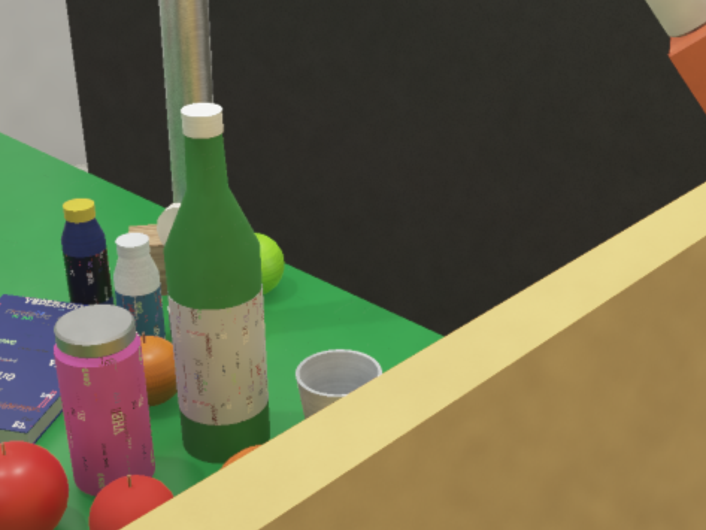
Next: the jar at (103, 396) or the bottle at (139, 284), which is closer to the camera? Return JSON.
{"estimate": "jar"}

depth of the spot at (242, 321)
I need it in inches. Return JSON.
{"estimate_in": 35.8}

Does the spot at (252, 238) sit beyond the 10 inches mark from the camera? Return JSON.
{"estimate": true}

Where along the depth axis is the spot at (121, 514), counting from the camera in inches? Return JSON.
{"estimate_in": 32.6}

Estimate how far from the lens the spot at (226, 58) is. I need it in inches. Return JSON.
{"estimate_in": 68.7}

